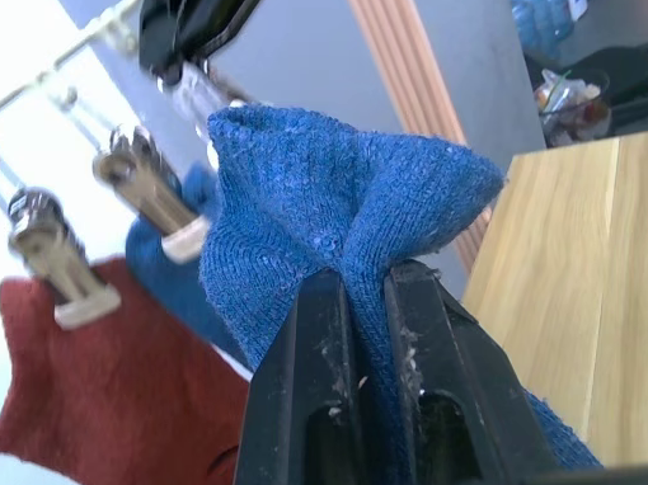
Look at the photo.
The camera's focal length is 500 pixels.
**Question:** For point [520, 180] and point [641, 206], whose distance to the camera is larger?
**Answer:** Point [520, 180], it's more distant.

**Question:** Depth order question: does point [311, 172] come after point [271, 352] going away from the camera? Reply YES or NO.
**Answer:** YES

**Question:** distance camera point [262, 389]
Measure in centimeters.
**Answer:** Somewhere near 7.1 cm.

**Question:** Report the depth value at point [158, 48]. Measure in centimeters.
**Answer:** 15.7 cm from the camera.

